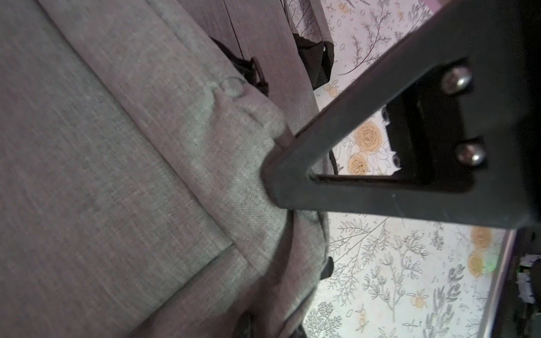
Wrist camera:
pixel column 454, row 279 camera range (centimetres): 28.2
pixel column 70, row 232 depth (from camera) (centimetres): 8.2
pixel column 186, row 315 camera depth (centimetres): 9.3
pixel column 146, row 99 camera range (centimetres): 8.9
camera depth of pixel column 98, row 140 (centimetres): 9.0
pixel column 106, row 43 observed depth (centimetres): 8.9
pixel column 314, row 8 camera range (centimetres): 29.4
